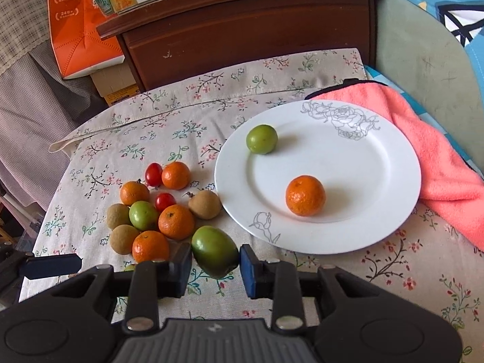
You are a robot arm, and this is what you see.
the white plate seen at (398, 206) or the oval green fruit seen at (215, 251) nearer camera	The oval green fruit.
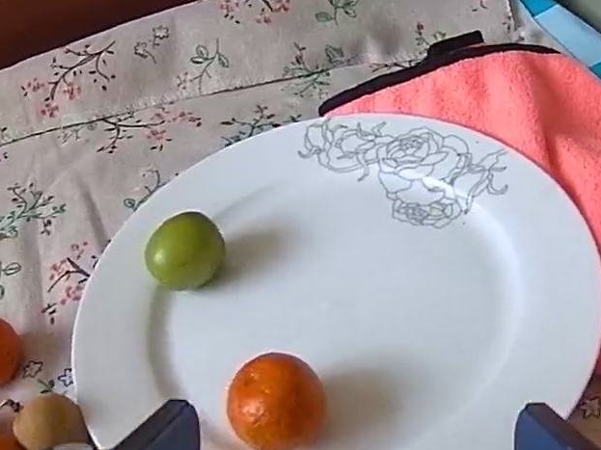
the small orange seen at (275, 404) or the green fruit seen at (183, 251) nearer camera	The small orange.
